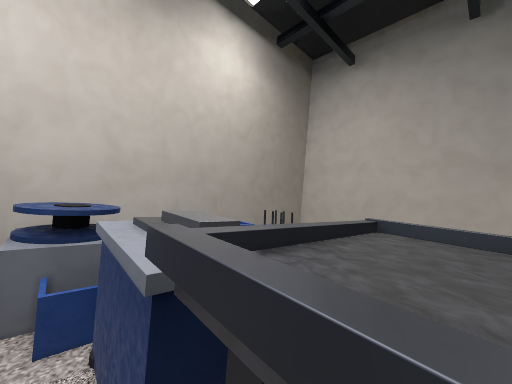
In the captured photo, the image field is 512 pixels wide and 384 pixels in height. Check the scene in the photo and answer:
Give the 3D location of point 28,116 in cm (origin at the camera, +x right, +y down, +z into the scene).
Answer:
(-238.6, -79.2, 229.0)

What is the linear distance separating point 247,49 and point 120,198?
3.51m

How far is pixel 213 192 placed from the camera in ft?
12.59

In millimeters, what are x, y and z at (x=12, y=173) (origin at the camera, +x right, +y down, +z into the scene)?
(-2490, -189, 2233)

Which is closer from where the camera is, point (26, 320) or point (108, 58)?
point (26, 320)

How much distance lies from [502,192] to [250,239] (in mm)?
4376

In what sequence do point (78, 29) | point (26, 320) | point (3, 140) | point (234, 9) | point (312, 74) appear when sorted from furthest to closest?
point (312, 74) > point (234, 9) > point (78, 29) > point (3, 140) > point (26, 320)

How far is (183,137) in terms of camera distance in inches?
134.89

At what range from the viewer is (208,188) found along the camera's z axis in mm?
3768

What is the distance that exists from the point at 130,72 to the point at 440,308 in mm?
3671

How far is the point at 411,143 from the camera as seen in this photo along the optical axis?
394.8 cm

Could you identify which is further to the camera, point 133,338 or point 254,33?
point 254,33

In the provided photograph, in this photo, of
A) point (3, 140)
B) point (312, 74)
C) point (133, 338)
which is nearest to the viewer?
point (133, 338)

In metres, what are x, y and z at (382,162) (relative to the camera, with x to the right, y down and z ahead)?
(2.479, -0.578, 4.279)

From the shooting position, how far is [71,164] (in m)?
2.54

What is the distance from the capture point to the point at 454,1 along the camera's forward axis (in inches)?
143.38

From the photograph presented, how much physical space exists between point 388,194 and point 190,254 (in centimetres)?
468.4

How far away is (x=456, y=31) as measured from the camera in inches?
141.59

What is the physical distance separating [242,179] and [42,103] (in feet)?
9.45

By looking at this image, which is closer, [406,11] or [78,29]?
[78,29]

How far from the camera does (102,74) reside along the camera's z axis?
2.70 meters

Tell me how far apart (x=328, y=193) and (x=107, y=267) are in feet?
15.34

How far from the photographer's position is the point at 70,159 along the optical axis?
253.2 centimetres
